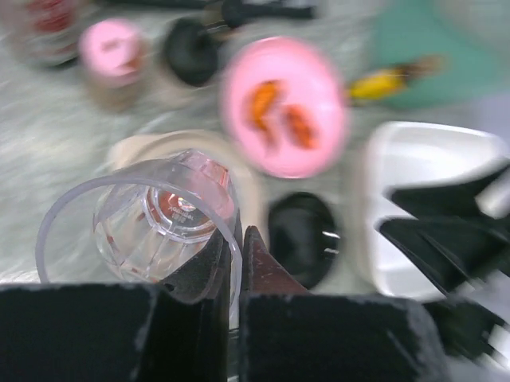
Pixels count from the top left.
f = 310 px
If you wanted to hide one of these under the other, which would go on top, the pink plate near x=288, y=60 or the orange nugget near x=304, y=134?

the pink plate

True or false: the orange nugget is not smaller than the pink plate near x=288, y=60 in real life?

false

